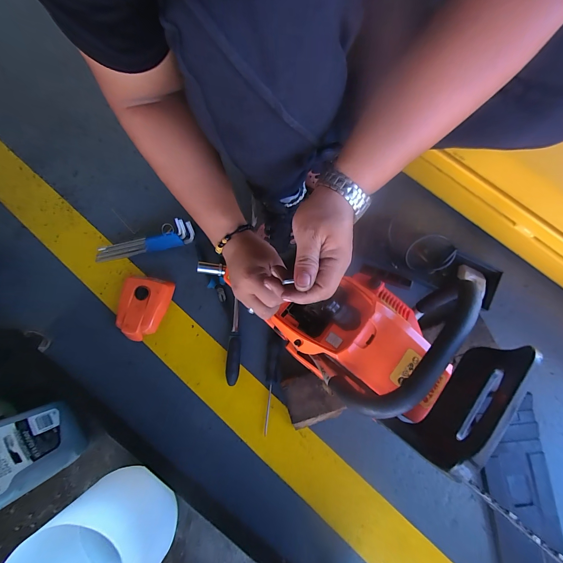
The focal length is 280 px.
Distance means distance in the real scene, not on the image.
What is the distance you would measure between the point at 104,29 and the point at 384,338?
430mm

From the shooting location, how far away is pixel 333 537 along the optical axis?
1.665 feet

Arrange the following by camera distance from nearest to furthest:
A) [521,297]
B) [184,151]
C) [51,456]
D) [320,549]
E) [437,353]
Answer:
[437,353] < [184,151] < [51,456] < [320,549] < [521,297]

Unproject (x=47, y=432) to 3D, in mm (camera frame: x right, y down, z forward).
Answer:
(-368, 237, 431)

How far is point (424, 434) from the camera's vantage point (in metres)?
0.31

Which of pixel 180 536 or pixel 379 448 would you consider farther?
pixel 379 448

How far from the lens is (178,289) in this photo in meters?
0.59

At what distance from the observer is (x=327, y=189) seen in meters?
0.29

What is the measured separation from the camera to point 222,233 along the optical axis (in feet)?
1.26

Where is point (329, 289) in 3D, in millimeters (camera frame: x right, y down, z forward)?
(48, 8, 275)

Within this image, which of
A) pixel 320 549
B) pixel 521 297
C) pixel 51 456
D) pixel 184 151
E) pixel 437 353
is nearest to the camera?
pixel 437 353

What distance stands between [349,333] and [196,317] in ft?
1.17

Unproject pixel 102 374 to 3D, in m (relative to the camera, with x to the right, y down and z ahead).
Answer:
(-0.361, 0.189, 0.555)

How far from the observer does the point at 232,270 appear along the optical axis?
1.204ft

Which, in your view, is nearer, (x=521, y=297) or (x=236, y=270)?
(x=236, y=270)

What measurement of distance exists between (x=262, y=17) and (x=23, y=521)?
755 millimetres

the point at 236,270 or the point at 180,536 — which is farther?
the point at 180,536

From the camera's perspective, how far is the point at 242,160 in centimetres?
30.5

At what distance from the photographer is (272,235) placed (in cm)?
54.3

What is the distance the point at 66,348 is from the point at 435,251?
2.624 feet

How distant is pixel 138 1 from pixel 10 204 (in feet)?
2.12

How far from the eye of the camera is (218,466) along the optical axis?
1.696 ft

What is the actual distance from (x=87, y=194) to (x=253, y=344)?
1.687ft
